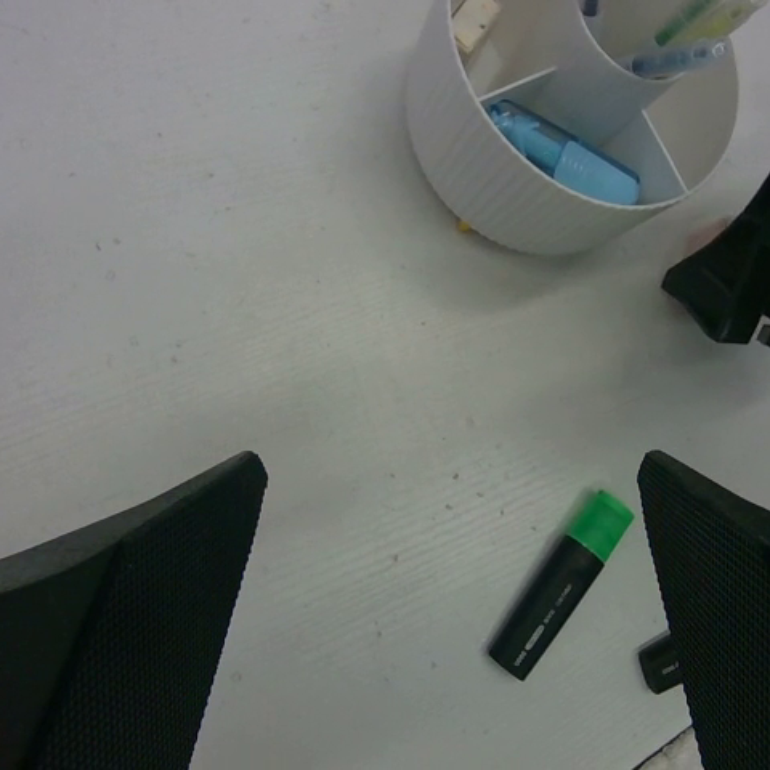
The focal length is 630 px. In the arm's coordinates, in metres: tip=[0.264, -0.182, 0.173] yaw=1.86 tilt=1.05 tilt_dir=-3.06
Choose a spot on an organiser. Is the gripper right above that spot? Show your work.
Organiser: pixel (517, 193)
Where the gripper would land: (339, 496)
Gap right in the image ≈ 0.056 m
Gap up in the image ≈ 0.126 m
Image right, in the arm's axes = (cos(yaw), sin(yaw)) = (cos(1.86), sin(1.86)) = (-0.285, 0.958)
Image up, in the arm's axes = (-sin(yaw), cos(yaw)) = (-0.958, -0.285)
Move = gap right · image right + gap up · image up = 0.056 · (-0.285, 0.958) + 0.126 · (-0.958, -0.285) = (-0.137, 0.018) m
Goal = tip + move = (0.264, -0.182) + (-0.137, 0.018) = (0.127, -0.164) m
Length of the move = √((-0.137)² + 0.018²) = 0.138 m
Lined up (within 0.02 m)? 0.138 ≥ 0.02, so no
